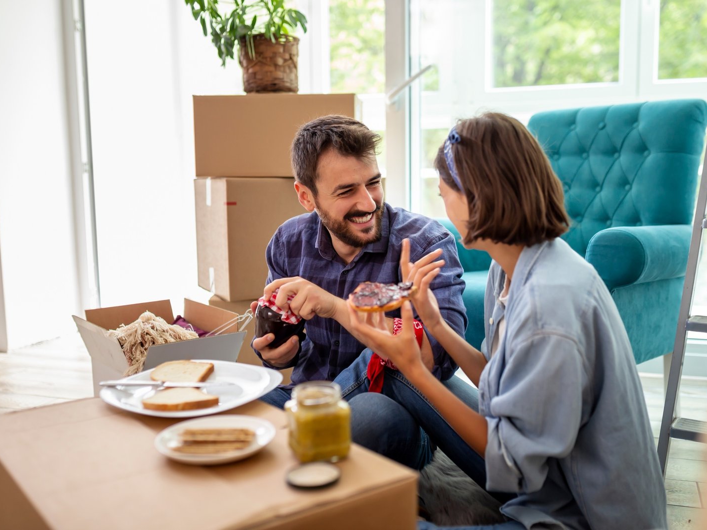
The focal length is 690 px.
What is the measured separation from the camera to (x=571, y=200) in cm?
265

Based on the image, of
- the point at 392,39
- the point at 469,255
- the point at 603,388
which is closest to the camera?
the point at 603,388

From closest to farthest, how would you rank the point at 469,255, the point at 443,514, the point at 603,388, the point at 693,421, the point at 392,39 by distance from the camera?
1. the point at 603,388
2. the point at 443,514
3. the point at 693,421
4. the point at 469,255
5. the point at 392,39

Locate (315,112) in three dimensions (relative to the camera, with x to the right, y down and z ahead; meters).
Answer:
(-0.14, -0.56, 2.54)

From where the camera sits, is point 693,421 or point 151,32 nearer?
point 693,421

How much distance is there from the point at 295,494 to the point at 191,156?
11.5 feet

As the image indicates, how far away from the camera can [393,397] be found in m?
1.45

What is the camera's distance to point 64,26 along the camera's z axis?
363 centimetres

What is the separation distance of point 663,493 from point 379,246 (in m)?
0.79

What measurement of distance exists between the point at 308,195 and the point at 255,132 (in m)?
0.93

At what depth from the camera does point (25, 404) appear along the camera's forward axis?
8.36ft

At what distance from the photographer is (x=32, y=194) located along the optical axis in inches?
137

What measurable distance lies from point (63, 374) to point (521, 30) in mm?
2480

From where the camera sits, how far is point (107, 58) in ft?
12.3

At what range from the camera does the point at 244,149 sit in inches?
102

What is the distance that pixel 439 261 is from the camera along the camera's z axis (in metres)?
1.18

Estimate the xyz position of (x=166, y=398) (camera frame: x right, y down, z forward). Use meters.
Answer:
(-0.28, 0.20, 1.05)

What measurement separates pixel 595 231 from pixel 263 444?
2.02 metres

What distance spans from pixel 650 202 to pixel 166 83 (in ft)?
8.88

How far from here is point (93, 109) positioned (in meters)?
3.70

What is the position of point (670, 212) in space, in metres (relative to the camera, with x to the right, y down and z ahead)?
(1.08, -0.18, 2.35)

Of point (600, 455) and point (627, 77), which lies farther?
point (627, 77)

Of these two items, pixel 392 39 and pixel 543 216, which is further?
pixel 392 39
